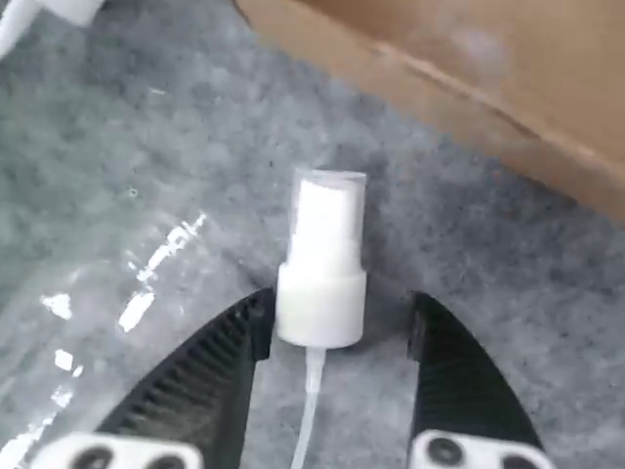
Query: I'd like the distance from the camera to the point at x=105, y=88.
Result: 4.7 in
Query: Next: the point at x=316, y=217 or the point at x=298, y=388, which is closer to the camera?
Result: the point at x=316, y=217
Query: I need to know if the point at x=401, y=265 is closer than 7 in to the camera.
Result: yep
